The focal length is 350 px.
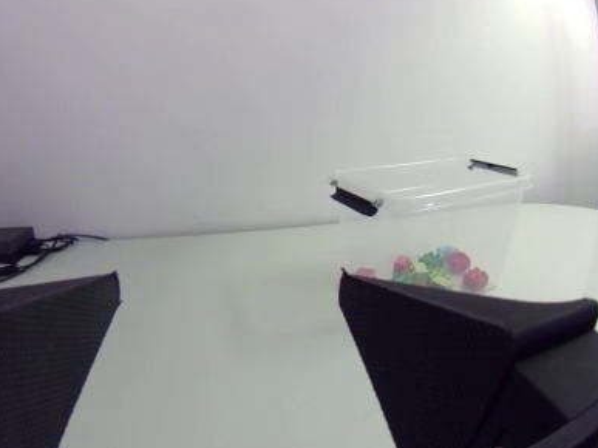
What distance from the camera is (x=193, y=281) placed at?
0.569m

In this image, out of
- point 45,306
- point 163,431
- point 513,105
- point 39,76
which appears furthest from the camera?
point 513,105

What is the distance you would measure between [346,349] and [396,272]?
108 mm

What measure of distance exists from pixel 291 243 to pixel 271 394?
1.380ft

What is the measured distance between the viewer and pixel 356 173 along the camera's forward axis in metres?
0.524

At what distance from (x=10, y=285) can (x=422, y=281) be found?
0.714 m

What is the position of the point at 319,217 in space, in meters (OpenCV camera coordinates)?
(0.048, -0.016, 0.839)

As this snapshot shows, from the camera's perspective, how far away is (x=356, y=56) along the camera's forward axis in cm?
73.1

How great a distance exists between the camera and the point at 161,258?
0.657 m

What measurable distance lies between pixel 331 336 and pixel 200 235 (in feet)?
1.522

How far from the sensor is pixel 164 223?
30.41 inches

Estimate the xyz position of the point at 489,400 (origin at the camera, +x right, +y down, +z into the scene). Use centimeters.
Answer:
(3.5, 3.1, 4.9)

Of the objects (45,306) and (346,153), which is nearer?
(45,306)

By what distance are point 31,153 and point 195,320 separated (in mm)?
609

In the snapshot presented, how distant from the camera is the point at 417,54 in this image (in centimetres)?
75.6

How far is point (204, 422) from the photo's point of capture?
0.291 metres

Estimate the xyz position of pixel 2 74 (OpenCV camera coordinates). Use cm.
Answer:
(-70.7, -35.8, 56.4)

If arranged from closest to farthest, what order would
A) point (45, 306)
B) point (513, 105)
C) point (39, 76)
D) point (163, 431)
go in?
point (45, 306) → point (163, 431) → point (39, 76) → point (513, 105)

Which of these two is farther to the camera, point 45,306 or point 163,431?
point 163,431

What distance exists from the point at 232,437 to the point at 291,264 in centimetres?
38.1

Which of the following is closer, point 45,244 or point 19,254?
point 19,254

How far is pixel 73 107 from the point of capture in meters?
0.640

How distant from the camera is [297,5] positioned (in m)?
0.668
